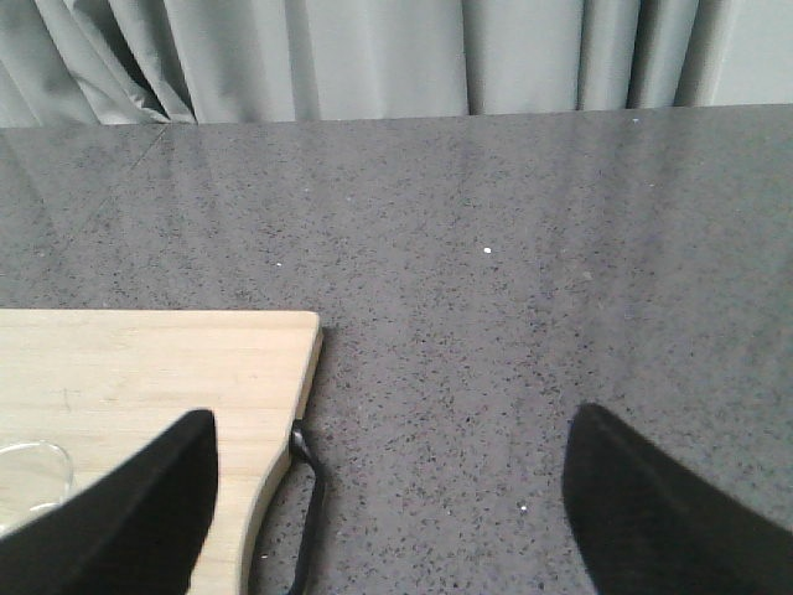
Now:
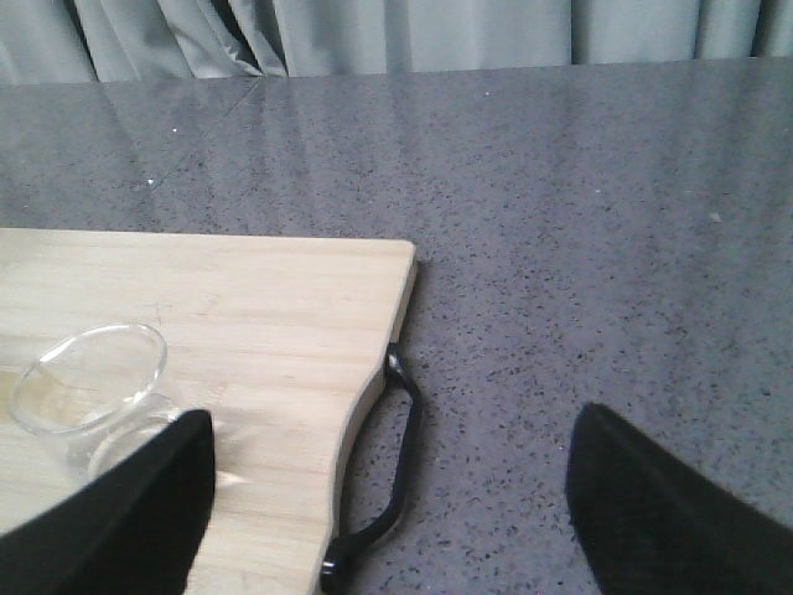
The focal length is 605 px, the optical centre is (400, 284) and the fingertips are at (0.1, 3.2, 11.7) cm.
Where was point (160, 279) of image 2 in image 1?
[67, 362]
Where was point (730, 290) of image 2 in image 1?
[596, 349]
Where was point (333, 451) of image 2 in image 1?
[240, 538]
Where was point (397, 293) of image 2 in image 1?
[301, 368]
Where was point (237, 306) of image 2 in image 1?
[146, 389]
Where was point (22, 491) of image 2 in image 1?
out of view
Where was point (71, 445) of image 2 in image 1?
out of view
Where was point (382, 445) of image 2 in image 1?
[287, 523]
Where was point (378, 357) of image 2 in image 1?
[283, 437]
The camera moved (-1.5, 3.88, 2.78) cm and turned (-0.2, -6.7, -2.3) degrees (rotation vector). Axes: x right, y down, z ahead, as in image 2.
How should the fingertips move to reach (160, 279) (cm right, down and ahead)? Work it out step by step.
Same point in image 1: (67, 362)
Lens distortion: small
Corrected for the turn = (67, 362) rotated by (0.2, 6.7, 2.3) degrees = (151, 344)
Disparity in y = 344 - 279 = 65 px
Pixels from centre = 344 - 284 = 60 px
Depth = (focal length · move down - pixels from centre · move ahead) / disparity = (605 · 3.88 - 60 · 2.78) / 65 = (2347.4 - 166.8) / 65 = 2180.6 / 65 = 33.5 cm
Right of the camera = (x - centre x) · depth / focal length = (160 - 400) · 33.5 / 605 = -13.3 cm
Down from the camera = (y - centre y) · depth / focal length = (279 - 284) · 33.5 / 605 = -0.3 cm
Offset = (right, down, depth) - fingertips = (-13.3, -0.3, 33.5) - (0.1, 3.2, 11.7) = (-13.4, -3.5, 21.8) cm
Between the fingers? no
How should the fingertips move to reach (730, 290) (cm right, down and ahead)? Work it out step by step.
Same point in image 1: (596, 349)
Lens distortion: small
Corrected for the turn = (596, 349) rotated by (0.2, 6.7, 2.3) degrees = (675, 359)
Disparity in y = 359 - 290 = 69 px
Pixels from centre = 359 - 284 = 75 px
Depth = (focal length · move down - pixels from centre · move ahead) / disparity = (605 · 3.88 - 75 · 2.78) / 69 = (2347.4 - 208.5) / 69 = 2138.9 / 69 = 31.0 cm
Right of the camera ≈ 16.7 cm
Down from the camera ≈ 0.3 cm
Offset = (right, down, depth) - fingertips = (16.7, 0.3, 31.0) - (0.1, 3.2, 11.7) = (16.6, -2.9, 19.3) cm
Between the fingers? no
